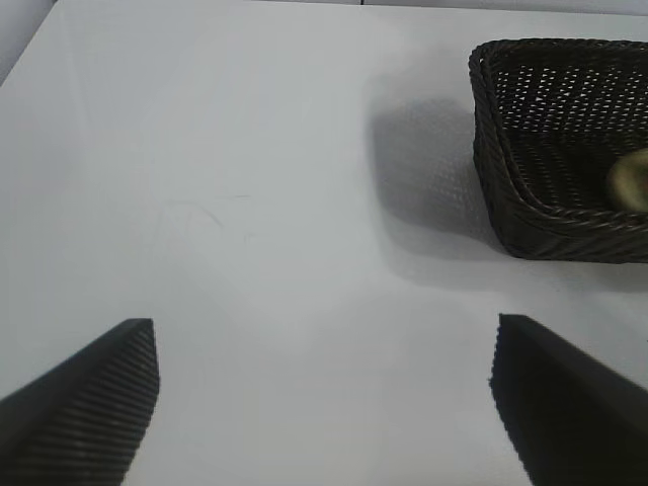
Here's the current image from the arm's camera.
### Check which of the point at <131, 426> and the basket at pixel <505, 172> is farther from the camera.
basket at pixel <505, 172>

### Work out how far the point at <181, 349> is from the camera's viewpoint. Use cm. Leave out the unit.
31.6

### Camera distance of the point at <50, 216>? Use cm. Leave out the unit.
37.3

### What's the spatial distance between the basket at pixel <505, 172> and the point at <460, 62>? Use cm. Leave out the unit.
22.7

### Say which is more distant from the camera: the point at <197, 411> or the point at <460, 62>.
point at <460, 62>

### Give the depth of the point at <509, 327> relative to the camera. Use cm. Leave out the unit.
11.6

